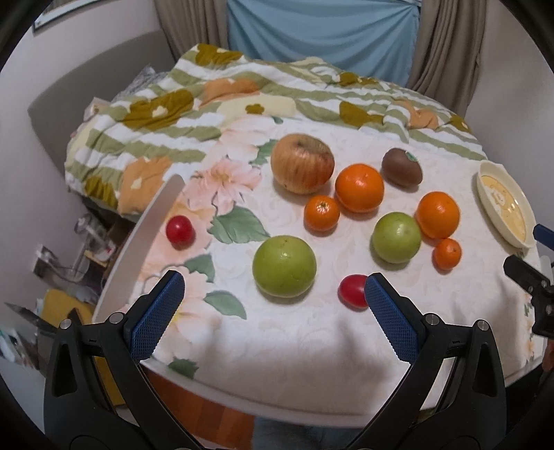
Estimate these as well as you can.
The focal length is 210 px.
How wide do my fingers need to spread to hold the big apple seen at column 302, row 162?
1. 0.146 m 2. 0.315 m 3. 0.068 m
3
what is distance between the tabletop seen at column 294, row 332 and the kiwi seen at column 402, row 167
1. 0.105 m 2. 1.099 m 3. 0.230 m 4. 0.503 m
3
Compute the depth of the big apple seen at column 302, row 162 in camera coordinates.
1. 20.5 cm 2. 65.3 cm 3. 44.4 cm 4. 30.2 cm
1
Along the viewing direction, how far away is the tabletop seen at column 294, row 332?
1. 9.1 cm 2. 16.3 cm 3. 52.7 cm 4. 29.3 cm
2
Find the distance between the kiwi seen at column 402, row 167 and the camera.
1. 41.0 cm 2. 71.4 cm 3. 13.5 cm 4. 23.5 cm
4
